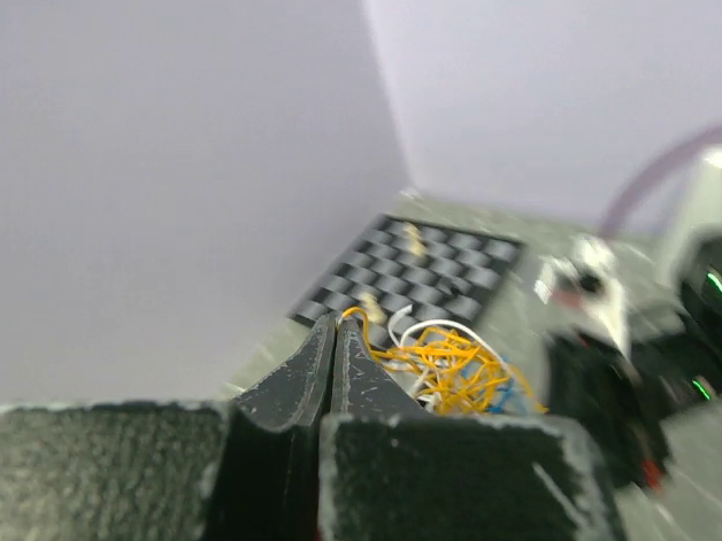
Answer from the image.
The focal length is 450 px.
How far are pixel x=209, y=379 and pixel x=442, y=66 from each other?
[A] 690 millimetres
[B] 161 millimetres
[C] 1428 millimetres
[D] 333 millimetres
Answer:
[A] 690 millimetres
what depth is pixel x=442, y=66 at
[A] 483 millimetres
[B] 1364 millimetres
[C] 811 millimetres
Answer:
[C] 811 millimetres
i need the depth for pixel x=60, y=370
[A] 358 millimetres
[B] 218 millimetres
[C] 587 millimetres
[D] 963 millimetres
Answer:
[C] 587 millimetres
